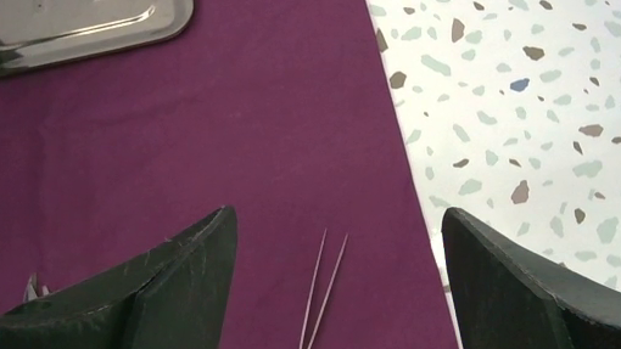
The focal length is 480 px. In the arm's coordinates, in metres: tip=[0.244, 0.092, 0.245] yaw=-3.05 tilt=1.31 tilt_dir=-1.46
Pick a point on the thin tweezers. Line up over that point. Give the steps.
Thin tweezers: at (318, 320)
Where the gripper would land: (356, 314)
Offset right in the image ≈ -0.028 m
Offset up in the image ≈ -0.005 m
Image right, in the arm's axes = (cos(yaw), sin(yaw)) = (cos(-3.05), sin(-3.05)) = (-0.996, -0.091)
Image up, in the arm's axes = (-sin(yaw), cos(yaw)) = (0.091, -0.996)
Move = offset right × image right + offset up × image up = -0.028 × (-0.996, -0.091) + (-0.005) × (0.091, -0.996) = (0.027, 0.008) m
Target = tip + move = (0.244, 0.092) + (0.027, 0.008) = (0.271, 0.100) m
Length of the move = √(0.027² + 0.008²) = 0.028 m
Lined up before moving (within 0.02 m)? 0.028 ≥ 0.02, so no
